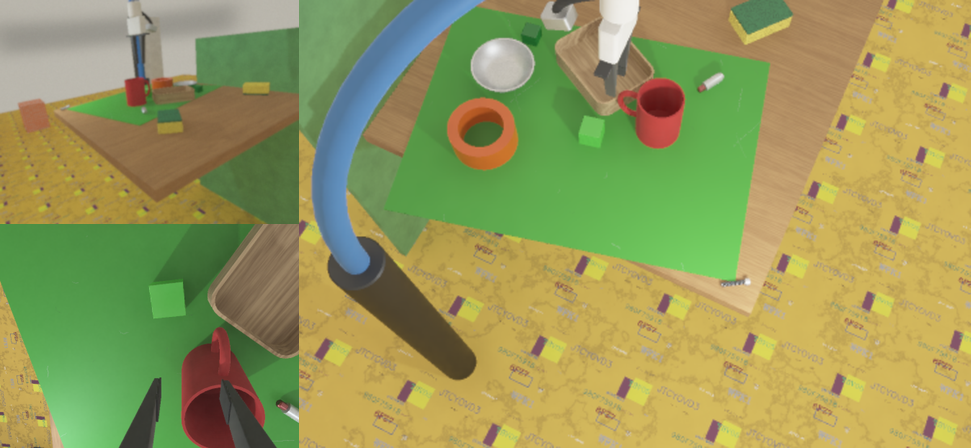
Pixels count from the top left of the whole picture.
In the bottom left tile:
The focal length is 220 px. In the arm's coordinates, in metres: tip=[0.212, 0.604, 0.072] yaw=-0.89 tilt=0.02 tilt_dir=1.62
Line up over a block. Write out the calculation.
Block: pixel (167, 298)
Going straight down, the gripper lands at: (186, 323)
Error right in the image ≈ -0.022 m
Error up in the image ≈ 0.036 m
Image right, in the arm's axes = (cos(yaw), sin(yaw)) = (cos(-0.89), sin(-0.89)) = (0.629, -0.777)
Image up, in the arm's axes = (-sin(yaw), cos(yaw)) = (0.777, 0.629)
Move = error right × image right + error up × image up = -0.022 × (0.629, -0.777) + 0.036 × (0.777, 0.629) = (0.014, 0.040) m
New position = tip + move = (0.212, 0.604) + (0.014, 0.040) = (0.226, 0.644) m
Distance to move = √(0.014² + 0.040²) = 0.042 m
Lined up already (within 0.02 m)? 0.042 ≥ 0.02, so no
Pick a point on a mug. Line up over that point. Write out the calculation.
Mug: pixel (207, 404)
Going straight down, the gripper lands at: (186, 323)
Error right in the image ≈ 0.031 m
Error up in the image ≈ -0.101 m
Image right, in the arm's axes = (cos(yaw), sin(yaw)) = (cos(-0.89), sin(-0.89)) = (0.629, -0.777)
Image up, in the arm's axes = (-sin(yaw), cos(yaw)) = (0.777, 0.629)
Move = error right × image right + error up × image up = 0.031 × (0.629, -0.777) + (-0.101) × (0.777, 0.629) = (-0.059, -0.088) m
New position = tip + move = (0.212, 0.604) + (-0.059, -0.088) = (0.153, 0.516) m
Distance to move = √((-0.059)² + (-0.088)²) = 0.106 m
Lined up already (within 0.02 m)? 0.106 ≥ 0.02, so no
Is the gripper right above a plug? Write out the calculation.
Plug: pixel (293, 412)
Going straight down, the gripper lands at: (186, 323)
Error right in the image ≈ 0.149 m
Error up in the image ≈ -0.117 m
Image right, in the arm's axes = (cos(yaw), sin(yaw)) = (cos(-0.89), sin(-0.89)) = (0.629, -0.777)
Image up, in the arm's axes = (-sin(yaw), cos(yaw)) = (0.777, 0.629)
Move = error right × image right + error up × image up = 0.149 × (0.629, -0.777) + (-0.117) × (0.777, 0.629) = (0.003, -0.189) m
New position = tip + move = (0.212, 0.604) + (0.003, -0.189) = (0.215, 0.415) m
Distance to move = √(0.003² + (-0.189)²) = 0.189 m
Lined up (within 0.02 m)? 0.189 ≥ 0.02, so no
